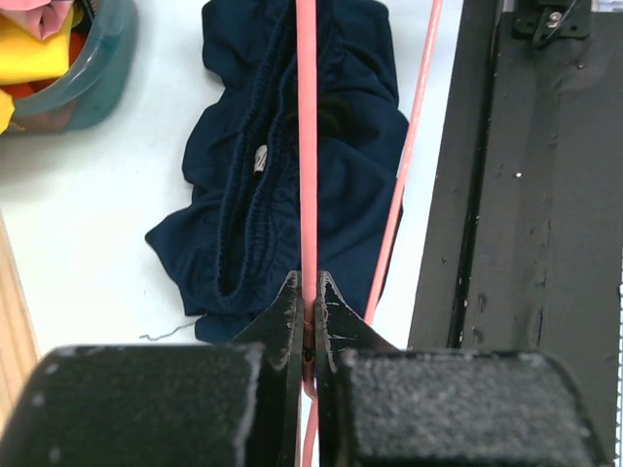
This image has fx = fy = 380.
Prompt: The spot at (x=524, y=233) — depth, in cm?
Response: 33.1

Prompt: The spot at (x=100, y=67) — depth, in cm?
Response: 35.6

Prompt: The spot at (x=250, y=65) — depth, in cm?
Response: 39.0

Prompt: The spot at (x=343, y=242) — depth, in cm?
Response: 31.5

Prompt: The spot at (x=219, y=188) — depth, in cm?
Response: 35.4

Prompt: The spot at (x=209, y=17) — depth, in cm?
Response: 38.7

